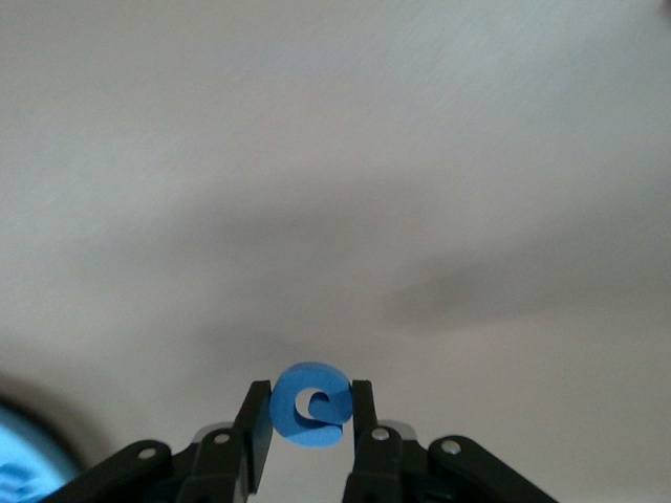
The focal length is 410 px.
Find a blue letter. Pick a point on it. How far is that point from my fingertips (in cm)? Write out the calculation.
Where the fingertips would meet: pixel (310, 400), depth ~ 16.4 cm
Blue letter: pixel (311, 406), depth ~ 14.5 cm
Ahead = object depth - fingertip depth = 14.5 - 16.4 = -1.9 cm
Right of the fingertips ~ 0.2 cm
Down from the fingertips ~ -0.5 cm
Straight-line distance = sqrt(ahead**2 + right**2 + down**2) = sqrt((-1.9)**2 + 0.2**2 + (-0.5)**2) = 2.0 cm
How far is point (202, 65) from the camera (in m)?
0.201
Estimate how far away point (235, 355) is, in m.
0.247
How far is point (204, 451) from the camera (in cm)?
11.0
